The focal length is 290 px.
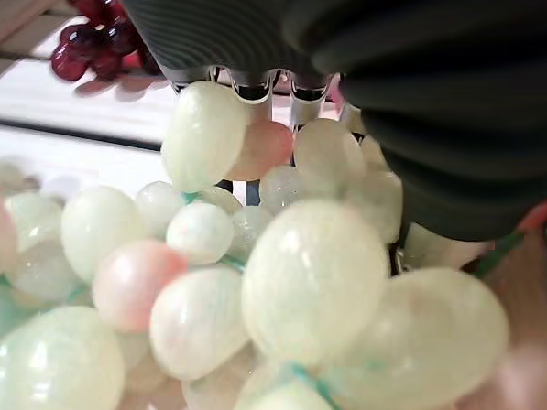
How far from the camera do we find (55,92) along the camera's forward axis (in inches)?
8.43

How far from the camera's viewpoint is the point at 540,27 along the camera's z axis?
37 mm

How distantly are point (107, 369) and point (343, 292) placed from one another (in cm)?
7.7

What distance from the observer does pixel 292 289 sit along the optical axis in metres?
0.070

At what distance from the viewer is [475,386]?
0.227 ft

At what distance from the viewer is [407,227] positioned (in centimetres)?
9.1

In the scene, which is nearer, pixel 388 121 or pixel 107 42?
pixel 388 121

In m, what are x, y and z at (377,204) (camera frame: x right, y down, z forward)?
(0.036, 0.000, 0.100)

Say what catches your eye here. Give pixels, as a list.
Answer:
- grapes (311,279)

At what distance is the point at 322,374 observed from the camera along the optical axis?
73 mm

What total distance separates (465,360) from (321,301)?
39 mm

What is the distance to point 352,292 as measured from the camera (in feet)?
0.233

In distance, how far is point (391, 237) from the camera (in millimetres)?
96

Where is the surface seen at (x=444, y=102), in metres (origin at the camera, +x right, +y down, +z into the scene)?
(0.028, -0.016, 0.047)

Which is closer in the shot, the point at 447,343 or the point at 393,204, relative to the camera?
the point at 447,343
